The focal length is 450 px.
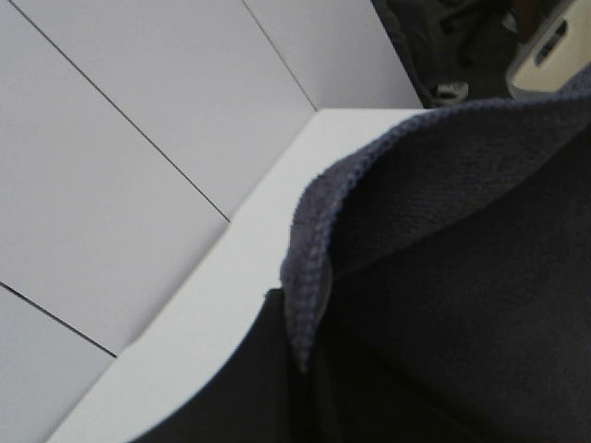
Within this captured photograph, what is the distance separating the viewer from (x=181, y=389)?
829mm

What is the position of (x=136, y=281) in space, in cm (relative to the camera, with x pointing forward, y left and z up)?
(100.7, 34.7, -17.8)

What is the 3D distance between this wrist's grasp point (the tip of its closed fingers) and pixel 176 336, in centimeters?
88.4

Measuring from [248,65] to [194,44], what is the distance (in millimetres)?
148

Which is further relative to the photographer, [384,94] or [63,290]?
[384,94]

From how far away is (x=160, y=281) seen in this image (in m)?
1.043

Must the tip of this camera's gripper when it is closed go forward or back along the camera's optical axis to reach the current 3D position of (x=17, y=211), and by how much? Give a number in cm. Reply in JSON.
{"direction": "forward", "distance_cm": 73.2}

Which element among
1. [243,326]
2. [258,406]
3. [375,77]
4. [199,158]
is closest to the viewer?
[258,406]

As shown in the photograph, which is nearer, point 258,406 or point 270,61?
point 258,406

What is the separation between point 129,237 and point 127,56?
0.380 metres

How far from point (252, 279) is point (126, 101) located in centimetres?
45.2

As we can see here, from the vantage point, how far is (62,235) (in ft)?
2.963

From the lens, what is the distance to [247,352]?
0.085 metres

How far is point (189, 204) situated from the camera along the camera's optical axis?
1064 mm

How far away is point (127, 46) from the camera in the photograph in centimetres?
94.8

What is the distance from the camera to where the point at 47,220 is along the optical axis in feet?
2.904

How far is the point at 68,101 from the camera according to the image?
895 millimetres

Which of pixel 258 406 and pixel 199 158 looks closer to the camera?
pixel 258 406

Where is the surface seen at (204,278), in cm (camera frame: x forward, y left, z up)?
(101.9, 20.0, -17.2)

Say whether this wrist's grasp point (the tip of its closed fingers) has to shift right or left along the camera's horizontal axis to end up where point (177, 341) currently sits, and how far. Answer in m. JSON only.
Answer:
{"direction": "left", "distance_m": 0.234}

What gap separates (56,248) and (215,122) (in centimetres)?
43.7

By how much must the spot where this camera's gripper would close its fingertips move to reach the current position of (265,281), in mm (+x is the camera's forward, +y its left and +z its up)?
(776, 56, -127)

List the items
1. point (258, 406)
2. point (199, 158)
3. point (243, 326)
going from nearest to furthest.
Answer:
1. point (258, 406)
2. point (243, 326)
3. point (199, 158)

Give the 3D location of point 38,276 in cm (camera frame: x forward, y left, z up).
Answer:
(88.3, 49.0, -14.4)

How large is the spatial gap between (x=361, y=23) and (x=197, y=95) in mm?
585

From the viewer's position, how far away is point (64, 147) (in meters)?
0.895

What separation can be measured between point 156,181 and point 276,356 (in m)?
0.976
